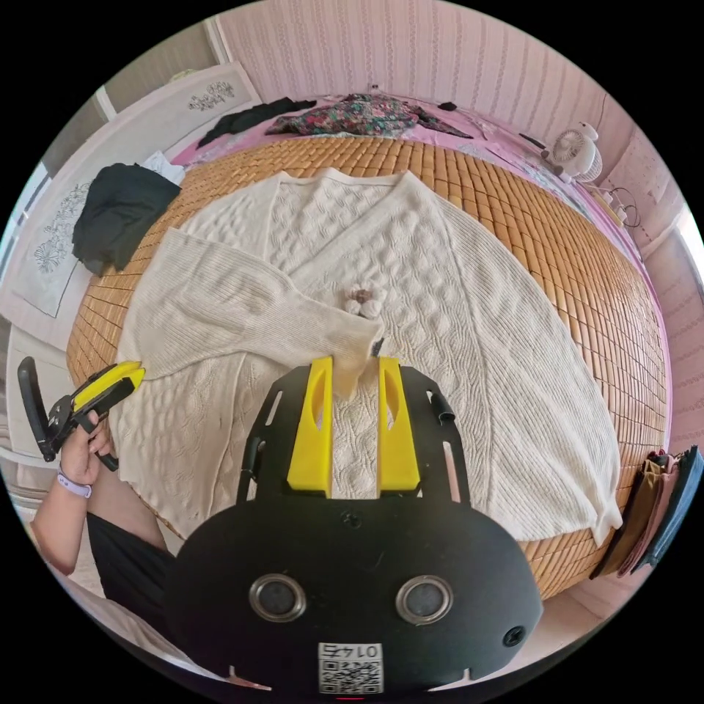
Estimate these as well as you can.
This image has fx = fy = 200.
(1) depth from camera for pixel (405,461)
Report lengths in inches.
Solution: 2.5 inches from the camera.
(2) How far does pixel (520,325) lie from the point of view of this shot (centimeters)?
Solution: Depth: 18.9 centimeters.
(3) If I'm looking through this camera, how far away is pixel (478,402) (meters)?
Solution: Close to 0.173 meters.
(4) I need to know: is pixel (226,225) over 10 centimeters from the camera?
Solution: yes
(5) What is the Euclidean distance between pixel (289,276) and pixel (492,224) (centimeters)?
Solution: About 31.0 centimeters.
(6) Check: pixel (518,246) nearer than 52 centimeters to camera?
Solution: yes
